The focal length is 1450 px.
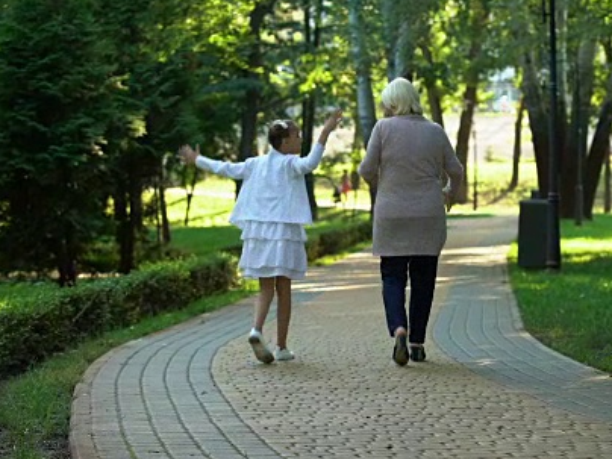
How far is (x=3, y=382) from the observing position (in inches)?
387

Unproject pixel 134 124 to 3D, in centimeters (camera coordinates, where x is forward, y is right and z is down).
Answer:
(2242, -265, -161)

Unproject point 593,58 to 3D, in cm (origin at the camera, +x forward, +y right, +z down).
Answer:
(4262, 848, -506)

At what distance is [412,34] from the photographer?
30640mm

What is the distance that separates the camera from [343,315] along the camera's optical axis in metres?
15.1

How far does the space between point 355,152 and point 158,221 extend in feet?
68.7

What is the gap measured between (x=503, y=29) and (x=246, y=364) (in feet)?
102

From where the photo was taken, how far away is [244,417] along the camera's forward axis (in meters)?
7.81

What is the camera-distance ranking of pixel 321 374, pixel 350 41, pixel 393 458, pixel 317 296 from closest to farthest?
pixel 393 458 < pixel 321 374 < pixel 317 296 < pixel 350 41

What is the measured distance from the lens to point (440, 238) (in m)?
9.98

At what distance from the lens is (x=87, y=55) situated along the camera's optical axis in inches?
814

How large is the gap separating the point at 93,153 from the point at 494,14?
2138 cm

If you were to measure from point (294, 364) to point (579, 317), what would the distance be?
4.49 metres

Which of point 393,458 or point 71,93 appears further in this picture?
point 71,93

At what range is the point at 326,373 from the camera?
32.3 ft

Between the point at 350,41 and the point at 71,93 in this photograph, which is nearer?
the point at 71,93

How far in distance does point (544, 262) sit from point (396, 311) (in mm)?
12730

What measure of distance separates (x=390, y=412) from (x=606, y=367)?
302 centimetres

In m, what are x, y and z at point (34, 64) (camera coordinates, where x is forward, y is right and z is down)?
(20.34, -3.79, -2.30)

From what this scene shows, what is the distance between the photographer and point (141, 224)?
26414 mm

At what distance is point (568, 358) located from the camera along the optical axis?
439 inches

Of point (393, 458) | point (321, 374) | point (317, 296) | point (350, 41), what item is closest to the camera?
point (393, 458)

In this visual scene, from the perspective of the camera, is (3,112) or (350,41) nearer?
(3,112)
